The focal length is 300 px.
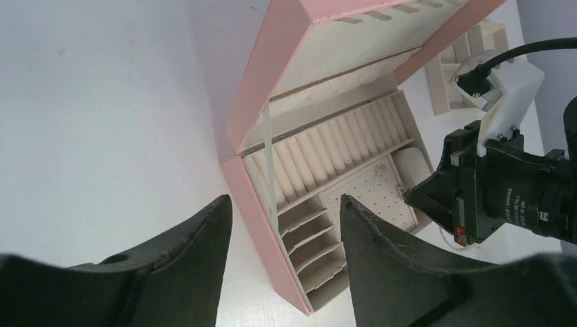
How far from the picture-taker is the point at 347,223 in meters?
0.129

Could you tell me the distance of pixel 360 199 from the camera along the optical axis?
332 mm

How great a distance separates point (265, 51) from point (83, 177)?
23.7 centimetres

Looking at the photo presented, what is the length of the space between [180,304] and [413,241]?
6.8 cm

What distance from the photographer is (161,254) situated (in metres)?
0.076

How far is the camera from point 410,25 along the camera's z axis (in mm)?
233

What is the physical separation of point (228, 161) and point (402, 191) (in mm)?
210

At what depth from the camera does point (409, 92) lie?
491 mm

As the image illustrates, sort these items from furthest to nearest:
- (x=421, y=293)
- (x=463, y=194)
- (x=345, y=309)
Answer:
(x=345, y=309), (x=463, y=194), (x=421, y=293)

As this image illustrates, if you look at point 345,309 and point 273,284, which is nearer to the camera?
point 273,284

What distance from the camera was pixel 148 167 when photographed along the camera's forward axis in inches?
12.27

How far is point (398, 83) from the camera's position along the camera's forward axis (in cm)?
36.8

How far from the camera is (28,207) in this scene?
0.869 feet

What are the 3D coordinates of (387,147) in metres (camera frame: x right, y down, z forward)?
(0.122, -0.020, 0.367)

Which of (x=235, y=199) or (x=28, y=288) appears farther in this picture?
(x=235, y=199)

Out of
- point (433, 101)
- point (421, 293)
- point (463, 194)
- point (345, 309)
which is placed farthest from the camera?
point (433, 101)

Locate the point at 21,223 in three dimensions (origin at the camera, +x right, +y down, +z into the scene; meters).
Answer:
(-0.239, 0.054, 0.261)

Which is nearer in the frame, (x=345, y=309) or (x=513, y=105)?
(x=513, y=105)

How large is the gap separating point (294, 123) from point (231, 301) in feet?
0.693

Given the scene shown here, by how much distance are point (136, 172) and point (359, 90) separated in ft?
0.849

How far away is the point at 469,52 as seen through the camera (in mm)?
552

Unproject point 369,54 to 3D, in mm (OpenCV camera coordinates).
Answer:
(71, -96, 259)

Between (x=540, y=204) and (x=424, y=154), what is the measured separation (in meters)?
0.170
